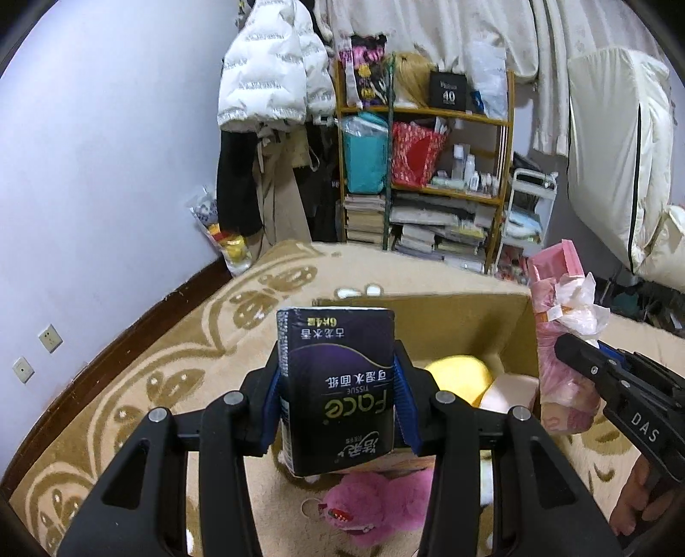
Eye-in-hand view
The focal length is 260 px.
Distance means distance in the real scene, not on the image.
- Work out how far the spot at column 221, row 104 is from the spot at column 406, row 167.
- about 72.7 centimeters
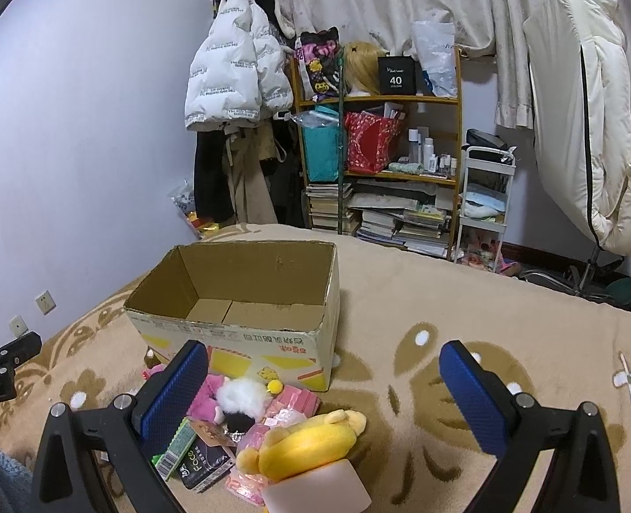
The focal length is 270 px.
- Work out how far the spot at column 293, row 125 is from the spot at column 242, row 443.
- about 136.4 centimeters
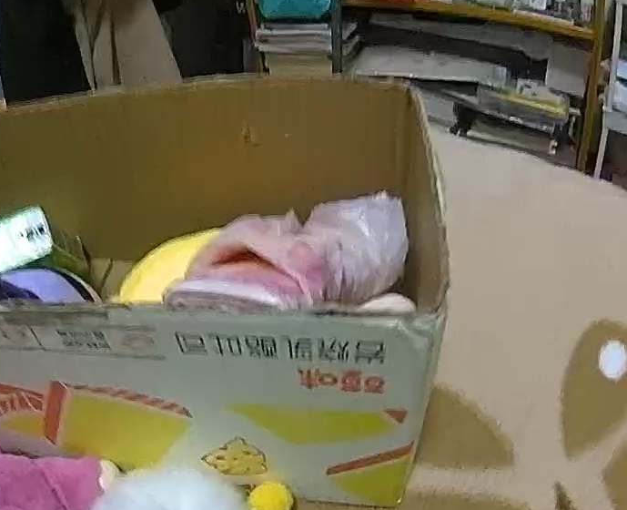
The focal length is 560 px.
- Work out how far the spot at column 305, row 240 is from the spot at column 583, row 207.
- about 30.0 centimeters
